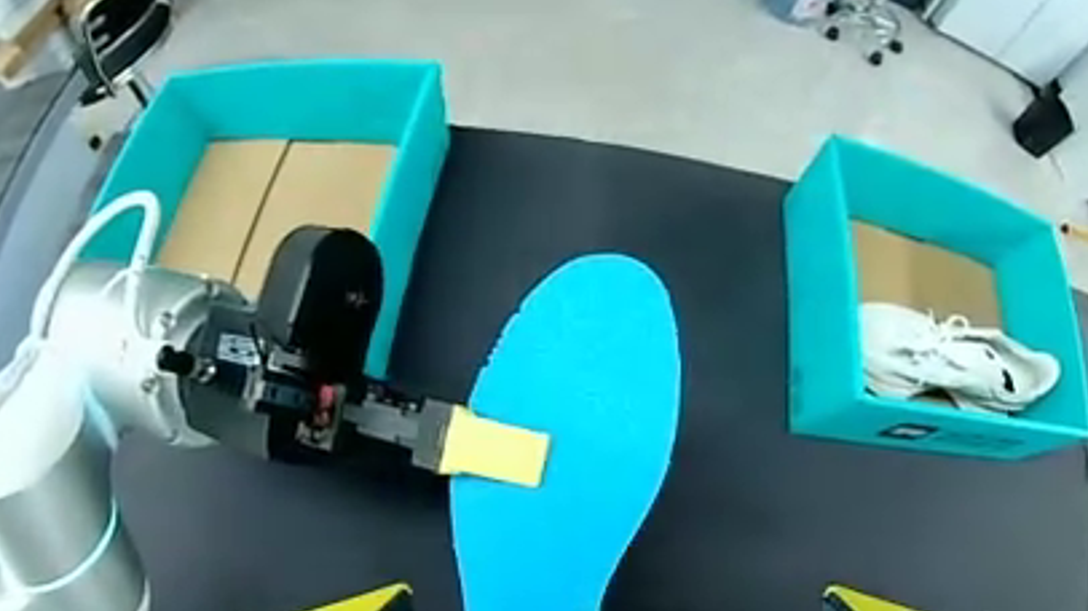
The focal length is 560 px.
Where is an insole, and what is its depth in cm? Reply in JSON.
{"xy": [564, 510], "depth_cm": 22.6}
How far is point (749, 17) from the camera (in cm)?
187.7
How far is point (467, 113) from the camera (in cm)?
154.2
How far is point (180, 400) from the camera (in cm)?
22.6
